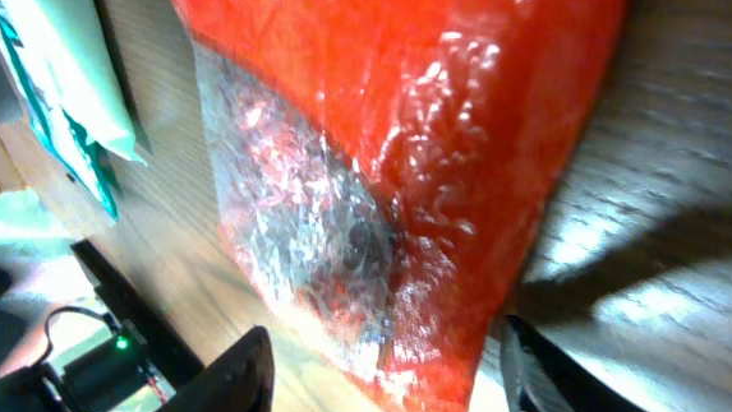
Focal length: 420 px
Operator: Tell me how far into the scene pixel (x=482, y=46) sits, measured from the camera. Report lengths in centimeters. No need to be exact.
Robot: 6 cm
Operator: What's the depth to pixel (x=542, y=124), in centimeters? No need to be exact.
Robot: 7 cm
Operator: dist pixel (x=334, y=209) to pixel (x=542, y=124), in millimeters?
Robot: 50 mm
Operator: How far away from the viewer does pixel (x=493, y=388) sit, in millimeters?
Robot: 115 mm
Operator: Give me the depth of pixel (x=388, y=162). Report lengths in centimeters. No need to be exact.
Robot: 8 cm
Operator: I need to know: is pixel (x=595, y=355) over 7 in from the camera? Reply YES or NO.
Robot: NO
